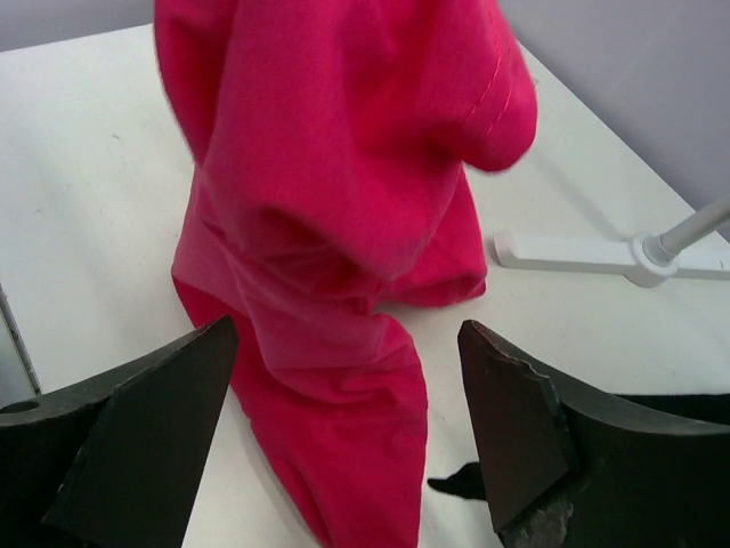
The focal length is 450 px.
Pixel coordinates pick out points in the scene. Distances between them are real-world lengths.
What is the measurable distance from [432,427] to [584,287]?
23.2cm

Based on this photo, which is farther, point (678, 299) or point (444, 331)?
point (678, 299)

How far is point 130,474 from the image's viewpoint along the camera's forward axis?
0.085 meters

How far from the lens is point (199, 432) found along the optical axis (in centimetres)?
11.9

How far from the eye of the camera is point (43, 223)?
1.277ft

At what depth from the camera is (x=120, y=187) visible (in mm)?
419

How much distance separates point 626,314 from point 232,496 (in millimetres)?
413

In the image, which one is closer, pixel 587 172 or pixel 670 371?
pixel 670 371

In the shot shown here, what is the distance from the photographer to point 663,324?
18.33 inches

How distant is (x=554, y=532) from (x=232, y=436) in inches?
11.91

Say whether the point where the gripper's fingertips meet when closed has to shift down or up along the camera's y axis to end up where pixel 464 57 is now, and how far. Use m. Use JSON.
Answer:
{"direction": "up", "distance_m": 0.069}

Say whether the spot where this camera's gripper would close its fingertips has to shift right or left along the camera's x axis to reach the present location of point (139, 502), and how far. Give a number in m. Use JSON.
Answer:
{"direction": "left", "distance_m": 0.039}

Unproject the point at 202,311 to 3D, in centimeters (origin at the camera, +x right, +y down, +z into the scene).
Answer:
(-13.1, 2.4, 35.7)

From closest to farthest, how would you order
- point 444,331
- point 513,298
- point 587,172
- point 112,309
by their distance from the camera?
point 112,309 → point 444,331 → point 513,298 → point 587,172

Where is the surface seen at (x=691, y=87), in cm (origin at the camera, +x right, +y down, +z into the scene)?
(38.5, -22.8, 52.1)

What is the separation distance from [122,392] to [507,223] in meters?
0.461

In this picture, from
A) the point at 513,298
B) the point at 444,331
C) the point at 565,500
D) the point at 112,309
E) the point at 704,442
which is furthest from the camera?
the point at 513,298

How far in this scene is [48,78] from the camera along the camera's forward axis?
0.464 metres

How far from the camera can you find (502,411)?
4.16 inches

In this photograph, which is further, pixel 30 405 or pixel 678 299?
pixel 678 299

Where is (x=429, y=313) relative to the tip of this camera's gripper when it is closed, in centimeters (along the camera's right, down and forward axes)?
(6.6, 1.4, 27.0)

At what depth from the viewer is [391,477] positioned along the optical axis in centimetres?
33.1

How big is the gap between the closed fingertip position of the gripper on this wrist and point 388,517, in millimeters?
227

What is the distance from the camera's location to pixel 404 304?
16.28 inches

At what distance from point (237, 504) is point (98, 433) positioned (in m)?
0.282

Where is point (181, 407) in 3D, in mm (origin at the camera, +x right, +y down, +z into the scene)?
(-44, 31, 108)

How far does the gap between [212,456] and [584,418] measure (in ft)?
1.043
